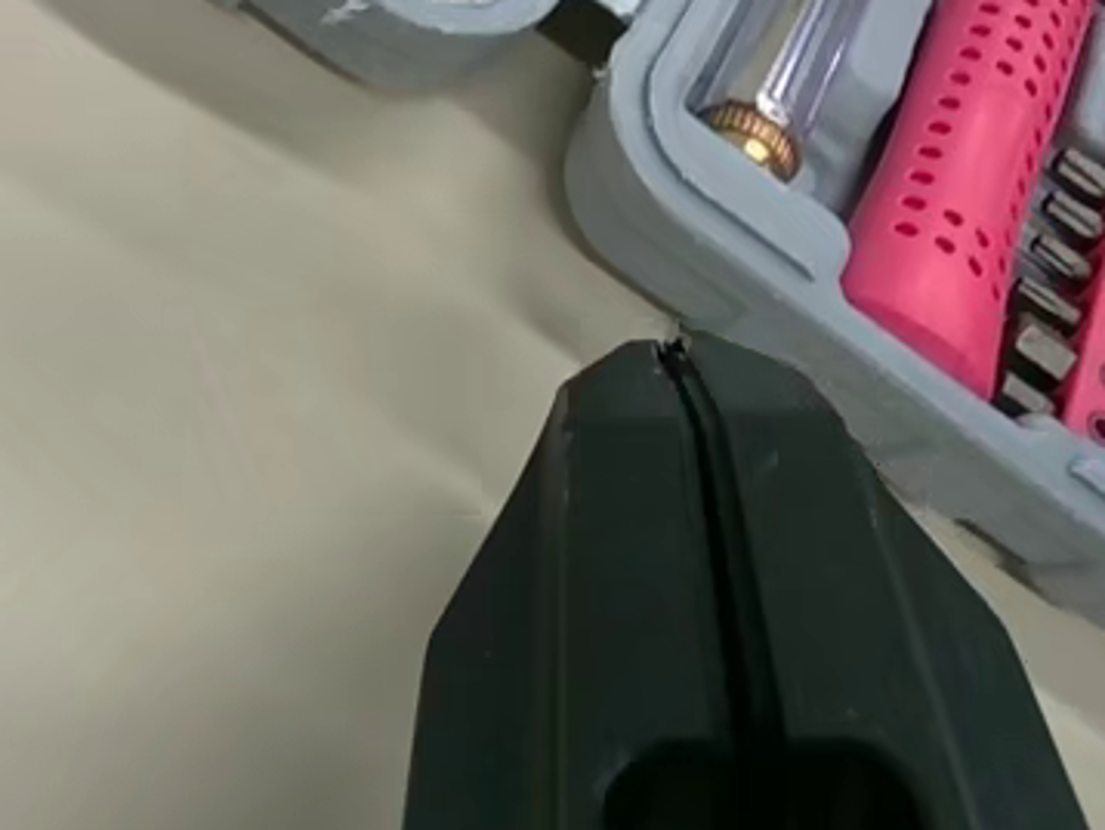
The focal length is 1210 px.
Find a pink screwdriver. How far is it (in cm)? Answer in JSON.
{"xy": [939, 214], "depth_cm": 14.3}
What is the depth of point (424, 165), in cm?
13.5
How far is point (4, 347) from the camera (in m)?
0.11
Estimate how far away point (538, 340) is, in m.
0.13
